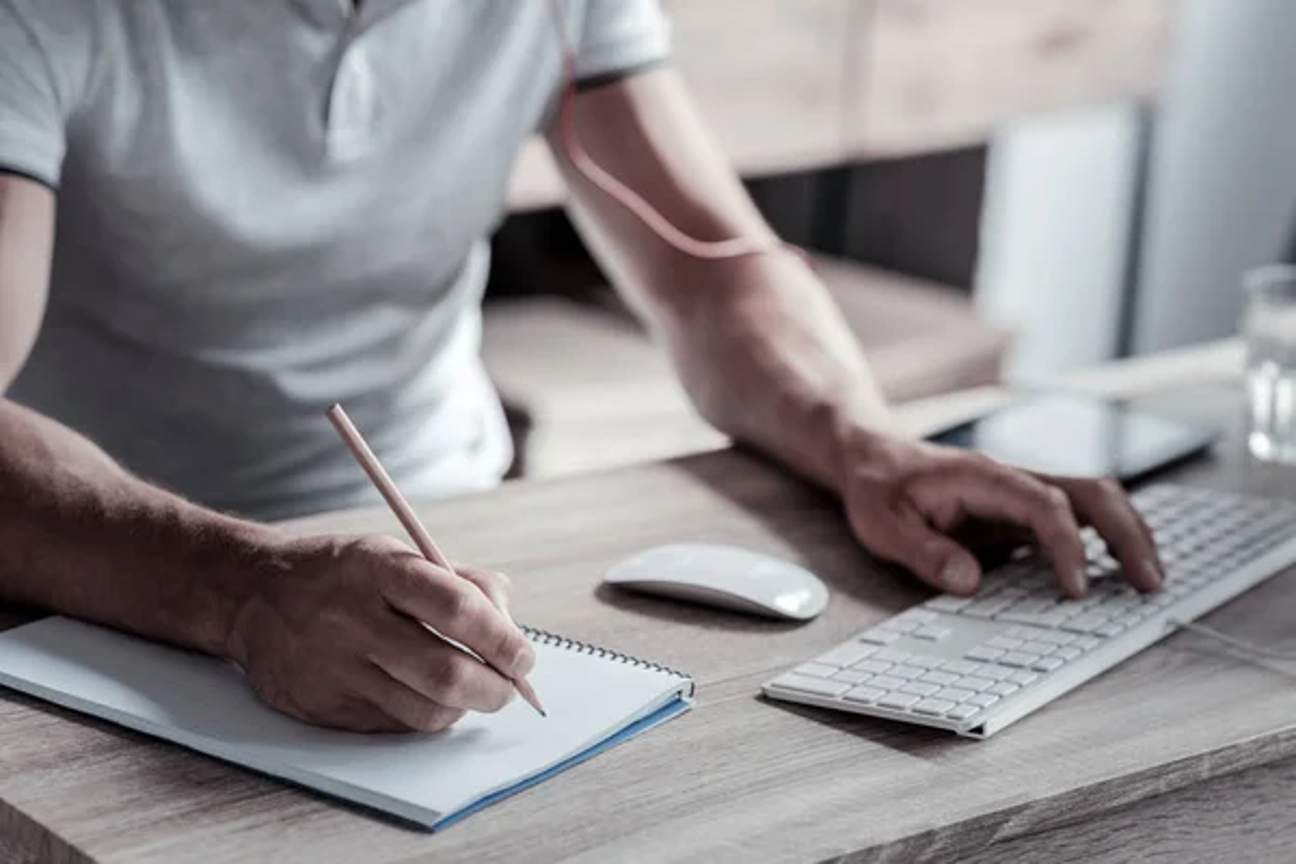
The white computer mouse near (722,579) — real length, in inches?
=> about 4.1 in
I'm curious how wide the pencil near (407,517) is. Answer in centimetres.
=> about 0.7 cm
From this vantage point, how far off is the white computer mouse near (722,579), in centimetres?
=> about 147.1 cm
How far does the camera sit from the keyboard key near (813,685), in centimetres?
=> about 136.6 cm
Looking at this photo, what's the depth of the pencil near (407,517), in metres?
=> about 1.328 m
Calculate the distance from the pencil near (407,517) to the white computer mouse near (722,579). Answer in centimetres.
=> about 20.2 cm
